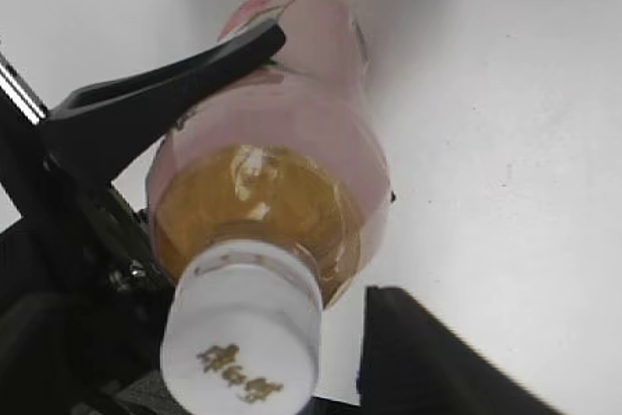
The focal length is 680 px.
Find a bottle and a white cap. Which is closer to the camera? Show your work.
Bottle: pixel (267, 184), depth ≈ 17.3 cm
White cap: pixel (240, 348), depth ≈ 13.7 cm
Compare the depths: 13.7 < 17.3
Closer: white cap
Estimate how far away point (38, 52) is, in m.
0.390
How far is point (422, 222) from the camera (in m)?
0.331
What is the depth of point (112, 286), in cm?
21.8
